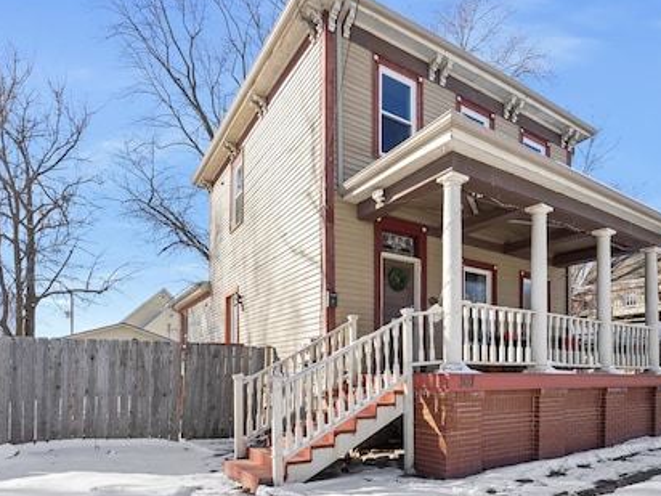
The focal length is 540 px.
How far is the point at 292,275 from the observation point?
950cm

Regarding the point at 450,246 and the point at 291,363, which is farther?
the point at 291,363

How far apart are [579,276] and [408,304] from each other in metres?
20.0

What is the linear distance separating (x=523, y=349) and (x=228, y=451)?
466cm

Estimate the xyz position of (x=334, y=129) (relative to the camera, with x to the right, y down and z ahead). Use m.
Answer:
(0.08, -1.87, 8.58)

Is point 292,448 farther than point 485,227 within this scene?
No

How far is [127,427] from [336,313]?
391 centimetres

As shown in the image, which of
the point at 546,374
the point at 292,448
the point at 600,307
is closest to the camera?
the point at 292,448

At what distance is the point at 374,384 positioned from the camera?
6814 mm

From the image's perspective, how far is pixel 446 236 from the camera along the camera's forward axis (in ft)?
21.1

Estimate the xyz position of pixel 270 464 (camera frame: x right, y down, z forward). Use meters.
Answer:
(-0.64, 2.37, 6.02)

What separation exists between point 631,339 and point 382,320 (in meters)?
4.45

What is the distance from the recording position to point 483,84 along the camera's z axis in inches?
418

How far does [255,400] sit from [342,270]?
2.44 metres

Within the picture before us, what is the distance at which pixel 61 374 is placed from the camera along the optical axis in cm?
883

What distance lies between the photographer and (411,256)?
30.4 ft

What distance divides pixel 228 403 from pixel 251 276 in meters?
3.18

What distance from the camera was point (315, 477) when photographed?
6.12m

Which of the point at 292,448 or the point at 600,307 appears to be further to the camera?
the point at 600,307

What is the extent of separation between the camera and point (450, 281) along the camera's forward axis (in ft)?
20.7

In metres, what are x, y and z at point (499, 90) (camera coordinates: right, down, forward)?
(3.49, -3.25, 10.83)

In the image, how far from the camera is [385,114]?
9.27m

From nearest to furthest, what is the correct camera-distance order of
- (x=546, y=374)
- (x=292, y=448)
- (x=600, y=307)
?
(x=292, y=448) < (x=546, y=374) < (x=600, y=307)
